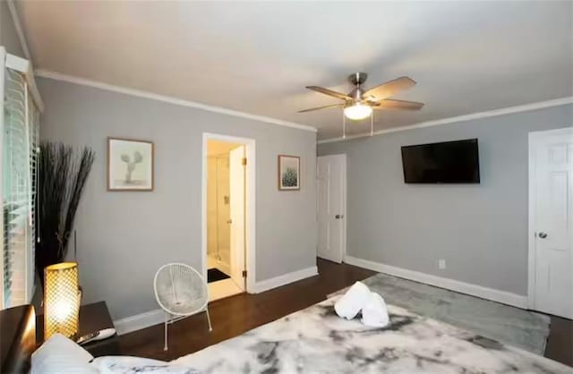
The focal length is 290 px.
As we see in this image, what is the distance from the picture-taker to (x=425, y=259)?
425 centimetres

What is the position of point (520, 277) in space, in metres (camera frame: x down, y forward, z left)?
(1.08, 3.41, -2.79)

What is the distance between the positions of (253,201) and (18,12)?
2777 millimetres

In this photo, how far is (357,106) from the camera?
2229mm

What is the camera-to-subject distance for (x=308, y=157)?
4.59 meters

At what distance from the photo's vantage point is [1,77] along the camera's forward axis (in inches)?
45.3

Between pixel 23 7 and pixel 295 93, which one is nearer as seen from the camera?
pixel 23 7

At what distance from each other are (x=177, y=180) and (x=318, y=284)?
2.51 m

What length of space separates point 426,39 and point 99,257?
3177 millimetres

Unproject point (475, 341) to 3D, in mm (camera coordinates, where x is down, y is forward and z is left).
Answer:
(881, 1632, -1081)

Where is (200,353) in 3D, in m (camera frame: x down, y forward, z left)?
(0.87, 1.49, 0.44)

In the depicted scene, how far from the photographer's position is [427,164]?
4.08 m

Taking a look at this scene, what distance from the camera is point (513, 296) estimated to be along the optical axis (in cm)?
346

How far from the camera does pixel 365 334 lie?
1700 mm

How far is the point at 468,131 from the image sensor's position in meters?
3.79

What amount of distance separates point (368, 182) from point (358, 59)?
10.4 ft

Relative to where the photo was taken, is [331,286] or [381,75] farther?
[331,286]

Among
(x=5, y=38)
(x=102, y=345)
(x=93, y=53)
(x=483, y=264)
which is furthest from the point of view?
(x=483, y=264)

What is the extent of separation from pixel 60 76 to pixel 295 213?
3.14 meters

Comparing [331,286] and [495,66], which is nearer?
[495,66]

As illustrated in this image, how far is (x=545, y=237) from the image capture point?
10.6ft

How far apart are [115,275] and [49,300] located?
1.12m

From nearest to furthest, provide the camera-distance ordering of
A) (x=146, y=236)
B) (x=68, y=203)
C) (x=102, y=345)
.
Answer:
1. (x=102, y=345)
2. (x=68, y=203)
3. (x=146, y=236)
